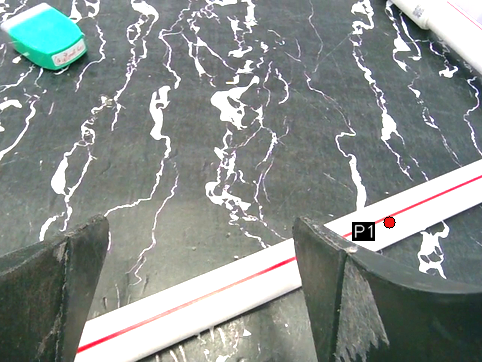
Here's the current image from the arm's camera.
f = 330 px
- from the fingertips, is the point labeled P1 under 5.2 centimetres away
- No
